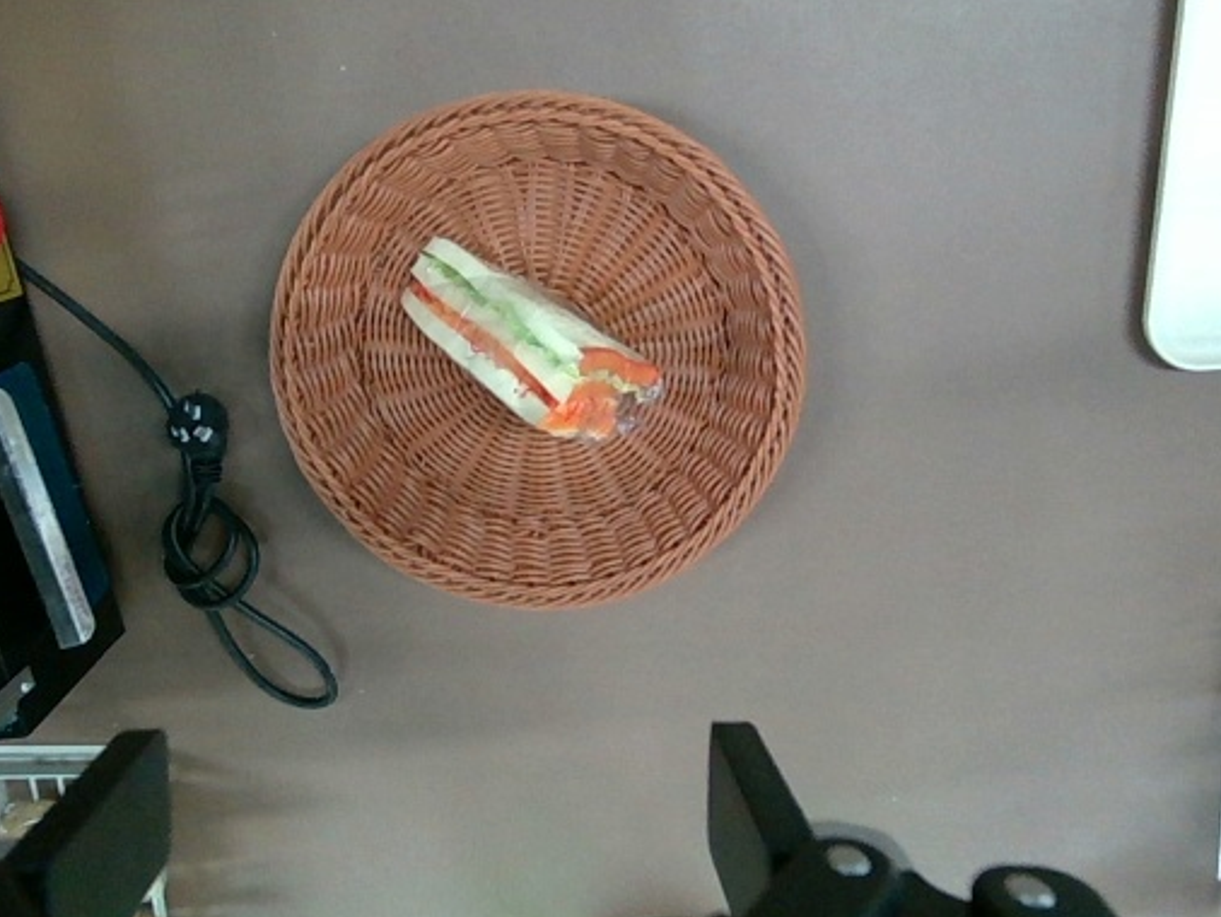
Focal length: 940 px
Longest visible extent of the sandwich (millimetres)? Tell me briefly. -> Approximately 151 mm.
Confirm or deny: the sandwich is wider than 100 mm. -> nope
For the round reddish-brown basket, is its width over 100 mm? -> yep
